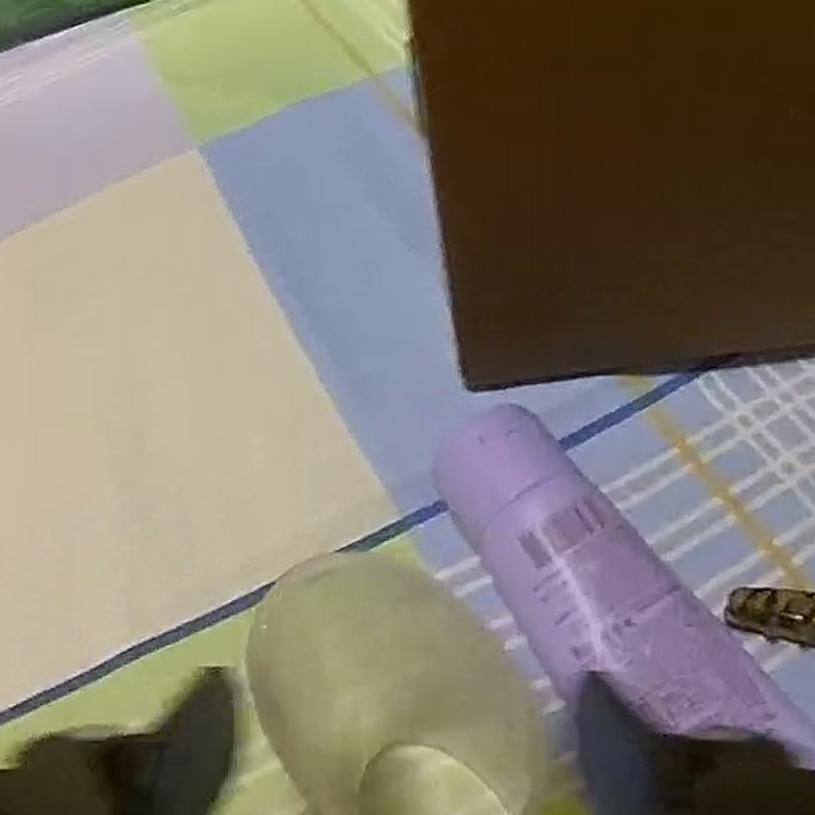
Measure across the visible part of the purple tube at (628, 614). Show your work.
Actual size ≈ 3.4 cm
Opposite edges: (554, 682), (674, 574)
Size in pixels = √((674 − 554)² + (682 − 574)²) = 161 px
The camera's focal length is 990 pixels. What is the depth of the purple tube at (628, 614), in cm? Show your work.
Distance from the camera = focal length × actual size / size in pixels = 990 × 3.4 / 161 = 20.9 cm
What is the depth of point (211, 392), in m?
0.270
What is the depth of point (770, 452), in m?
0.238
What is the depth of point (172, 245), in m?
0.310
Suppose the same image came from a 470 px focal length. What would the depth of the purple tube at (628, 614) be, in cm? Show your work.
Distance from the camera = focal length × actual size / size in pixels = 470 × 3.4 / 161 = 9.9 cm
